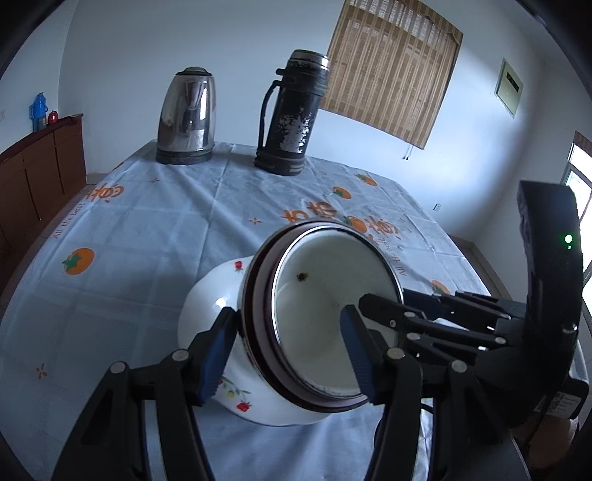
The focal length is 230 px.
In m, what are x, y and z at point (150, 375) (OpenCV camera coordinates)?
(-0.053, 0.047, 0.065)

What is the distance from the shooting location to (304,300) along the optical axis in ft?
0.544

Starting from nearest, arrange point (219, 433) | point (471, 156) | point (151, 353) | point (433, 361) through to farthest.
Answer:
point (433, 361) < point (219, 433) < point (151, 353) < point (471, 156)

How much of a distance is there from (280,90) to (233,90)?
4.316ft

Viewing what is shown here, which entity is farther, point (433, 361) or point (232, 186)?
point (232, 186)

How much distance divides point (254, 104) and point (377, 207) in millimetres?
1446

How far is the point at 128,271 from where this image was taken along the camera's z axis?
0.231 meters

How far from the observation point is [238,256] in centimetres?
30.3

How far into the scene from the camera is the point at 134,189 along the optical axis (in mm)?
360

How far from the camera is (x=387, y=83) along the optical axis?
53.98 inches

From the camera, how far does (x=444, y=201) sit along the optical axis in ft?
7.079

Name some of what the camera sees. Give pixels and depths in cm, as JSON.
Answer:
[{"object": "floral plate", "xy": [207, 307], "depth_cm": 18.7}, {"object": "enamel bowl", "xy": [318, 315], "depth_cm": 16.5}]

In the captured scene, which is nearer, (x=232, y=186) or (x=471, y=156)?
(x=232, y=186)

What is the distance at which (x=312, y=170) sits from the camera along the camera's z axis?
64.2 centimetres

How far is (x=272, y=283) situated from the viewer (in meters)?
0.109

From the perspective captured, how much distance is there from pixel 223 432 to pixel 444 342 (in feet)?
0.584

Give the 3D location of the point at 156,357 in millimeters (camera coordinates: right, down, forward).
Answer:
(-127, 100, 172)

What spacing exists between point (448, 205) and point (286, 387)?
2.920m
